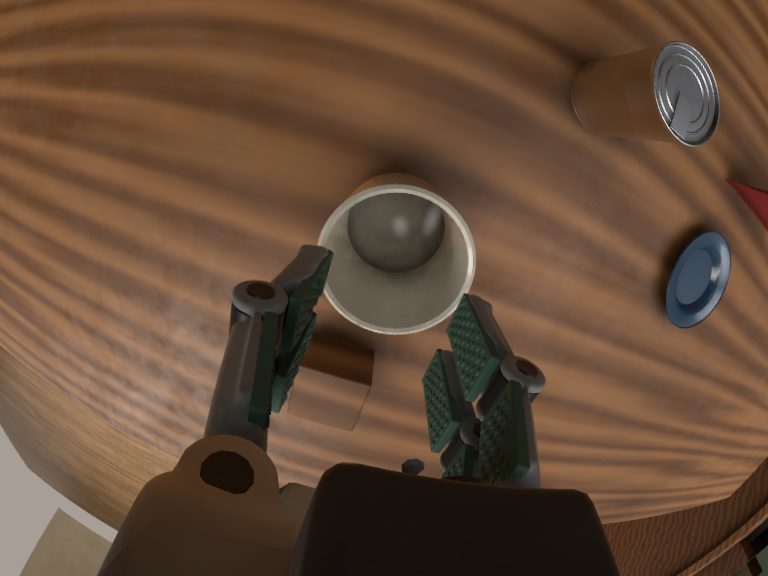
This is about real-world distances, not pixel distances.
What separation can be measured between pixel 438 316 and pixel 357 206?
0.105 meters

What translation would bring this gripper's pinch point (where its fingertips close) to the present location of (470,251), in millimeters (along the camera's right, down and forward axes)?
(46, -40, 36)

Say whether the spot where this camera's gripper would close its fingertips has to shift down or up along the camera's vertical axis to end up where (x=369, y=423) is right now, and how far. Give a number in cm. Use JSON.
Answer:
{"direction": "down", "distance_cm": 12.2}

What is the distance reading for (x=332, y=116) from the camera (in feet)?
0.721

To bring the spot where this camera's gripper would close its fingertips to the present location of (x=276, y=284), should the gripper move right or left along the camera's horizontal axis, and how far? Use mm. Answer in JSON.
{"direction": "left", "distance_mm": 31}

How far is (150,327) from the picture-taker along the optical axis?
0.304 metres

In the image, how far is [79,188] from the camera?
0.786ft

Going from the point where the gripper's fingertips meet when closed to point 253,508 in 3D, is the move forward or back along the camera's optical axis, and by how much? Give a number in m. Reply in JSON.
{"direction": "back", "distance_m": 0.097}

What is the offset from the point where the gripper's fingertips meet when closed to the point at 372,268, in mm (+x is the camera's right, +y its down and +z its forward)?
(-7, -36, 124)

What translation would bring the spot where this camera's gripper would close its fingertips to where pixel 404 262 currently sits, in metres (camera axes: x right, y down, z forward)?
(0.017, -0.041, 0.124)

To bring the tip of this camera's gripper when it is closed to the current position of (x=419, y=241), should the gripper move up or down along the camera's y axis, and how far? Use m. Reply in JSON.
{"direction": "up", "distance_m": 0.056}

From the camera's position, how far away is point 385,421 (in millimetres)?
339

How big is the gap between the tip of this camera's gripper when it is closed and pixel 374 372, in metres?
0.186

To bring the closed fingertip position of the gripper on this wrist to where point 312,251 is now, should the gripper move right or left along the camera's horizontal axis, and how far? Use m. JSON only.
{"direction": "left", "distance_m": 0.025}

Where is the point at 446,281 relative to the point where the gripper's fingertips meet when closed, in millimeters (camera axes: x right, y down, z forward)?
(40, -26, 73)

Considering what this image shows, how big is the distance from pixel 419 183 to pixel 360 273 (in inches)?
3.21

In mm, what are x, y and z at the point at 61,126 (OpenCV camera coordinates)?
(-335, -168, 210)

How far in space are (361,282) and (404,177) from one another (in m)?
0.075

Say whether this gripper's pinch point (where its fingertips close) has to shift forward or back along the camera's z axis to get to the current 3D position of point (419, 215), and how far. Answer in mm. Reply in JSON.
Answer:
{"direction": "forward", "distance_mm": 108}

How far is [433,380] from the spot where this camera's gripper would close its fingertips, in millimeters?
32
